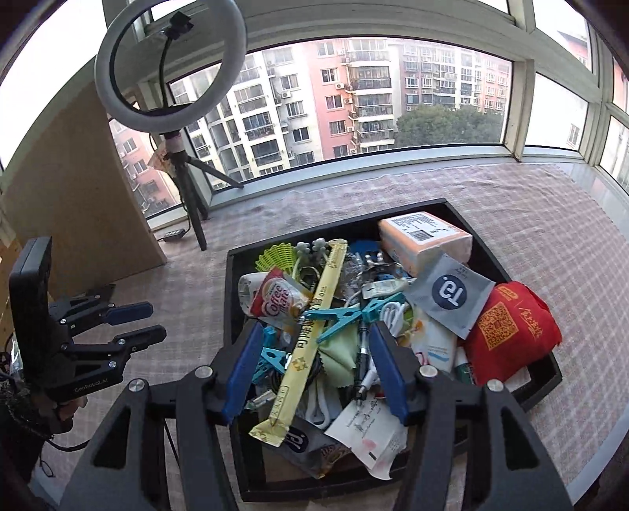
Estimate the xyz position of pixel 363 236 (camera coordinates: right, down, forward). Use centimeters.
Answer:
(7.1, -3.7, 35.3)

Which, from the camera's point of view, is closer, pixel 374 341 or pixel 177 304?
pixel 374 341

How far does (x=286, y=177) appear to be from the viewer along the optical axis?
1.700 ft

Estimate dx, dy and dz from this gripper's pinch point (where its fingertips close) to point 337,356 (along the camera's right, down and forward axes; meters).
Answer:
(0.019, 0.049, 0.078)

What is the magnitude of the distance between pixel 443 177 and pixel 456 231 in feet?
0.920

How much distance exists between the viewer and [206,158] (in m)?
0.467

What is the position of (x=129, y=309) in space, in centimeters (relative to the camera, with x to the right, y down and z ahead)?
(-19.4, 5.0, 19.4)

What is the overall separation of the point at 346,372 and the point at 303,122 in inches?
18.67

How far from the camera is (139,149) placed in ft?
1.313

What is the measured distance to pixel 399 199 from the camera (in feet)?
1.431

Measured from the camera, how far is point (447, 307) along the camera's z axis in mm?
200

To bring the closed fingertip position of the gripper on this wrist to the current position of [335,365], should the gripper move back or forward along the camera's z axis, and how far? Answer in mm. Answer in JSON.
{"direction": "forward", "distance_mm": 76}

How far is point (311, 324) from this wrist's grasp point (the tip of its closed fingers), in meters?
0.094

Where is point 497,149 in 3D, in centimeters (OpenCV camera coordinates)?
(54.8, -33.6, 51.5)

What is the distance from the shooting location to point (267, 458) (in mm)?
195

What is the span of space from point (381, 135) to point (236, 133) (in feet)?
1.076

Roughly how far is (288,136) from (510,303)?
49.7 centimetres

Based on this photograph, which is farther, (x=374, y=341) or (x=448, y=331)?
(x=448, y=331)

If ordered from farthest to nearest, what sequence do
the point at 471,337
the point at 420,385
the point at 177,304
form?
the point at 177,304 → the point at 471,337 → the point at 420,385

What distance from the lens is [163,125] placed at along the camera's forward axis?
27.6 cm

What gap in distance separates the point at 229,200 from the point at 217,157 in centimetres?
10.4

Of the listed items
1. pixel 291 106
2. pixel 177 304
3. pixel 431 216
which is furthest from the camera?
pixel 291 106

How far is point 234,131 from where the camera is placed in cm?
44.0

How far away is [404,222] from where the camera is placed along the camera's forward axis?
31.7cm

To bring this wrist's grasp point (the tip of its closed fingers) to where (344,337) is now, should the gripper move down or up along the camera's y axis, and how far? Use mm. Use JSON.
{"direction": "down", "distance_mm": 34}

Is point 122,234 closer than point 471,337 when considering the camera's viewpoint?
No

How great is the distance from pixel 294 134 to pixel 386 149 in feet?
0.732
